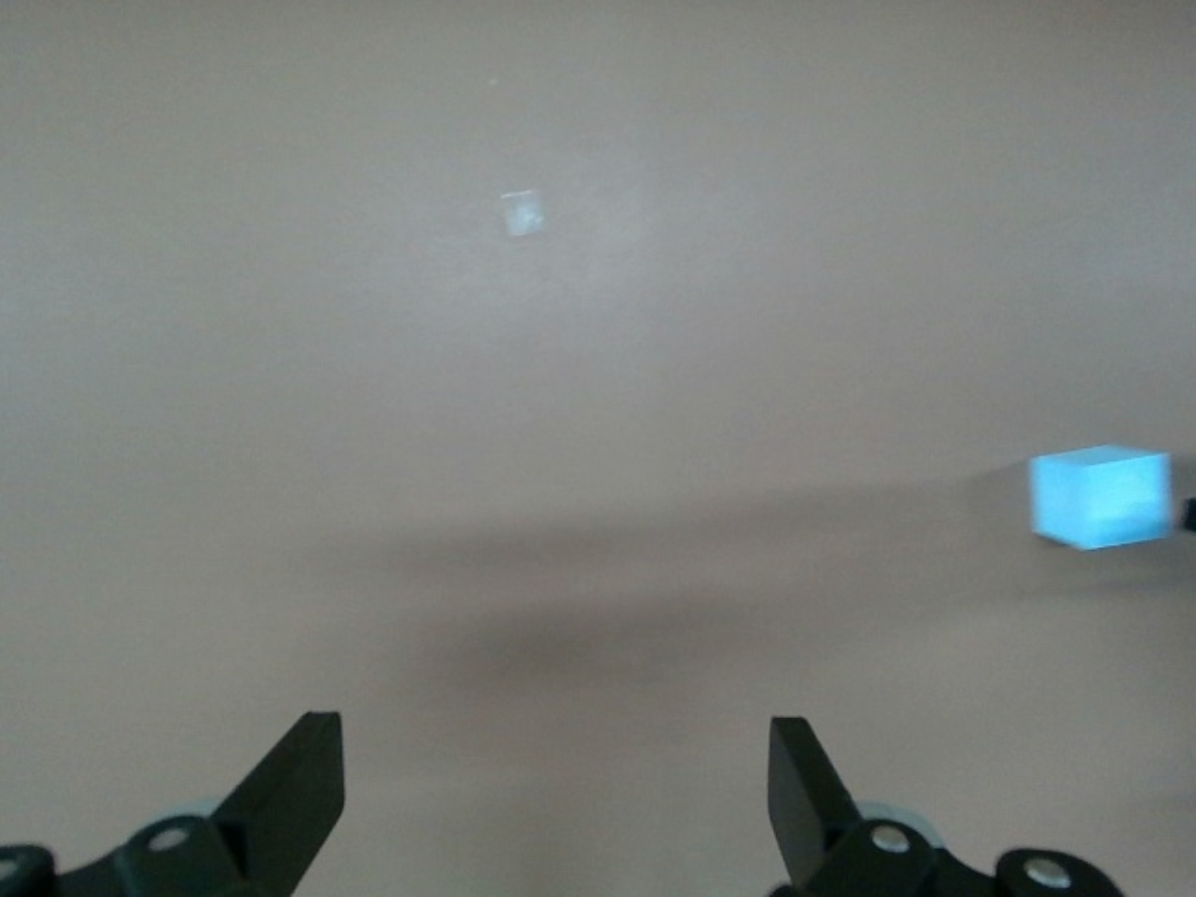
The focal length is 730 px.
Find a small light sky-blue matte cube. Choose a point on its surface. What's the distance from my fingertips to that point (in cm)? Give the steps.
Where the fingertips would meet: at (558, 730), depth: about 16.4 cm
Small light sky-blue matte cube: at (1103, 496), depth: about 51.9 cm
Ahead = object depth - fingertip depth = 51.9 - 16.4 = 35.5 cm
Right of the fingertips: about 37.2 cm
Down from the fingertips: about -3.4 cm
Straight-line distance = sqrt(ahead^2 + right^2 + down^2) = sqrt(35.5^2 + 37.2^2 + (-3.4)^2) = 51.5 cm
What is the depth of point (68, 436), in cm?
52.7
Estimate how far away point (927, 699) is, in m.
0.577
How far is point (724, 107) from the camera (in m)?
0.509
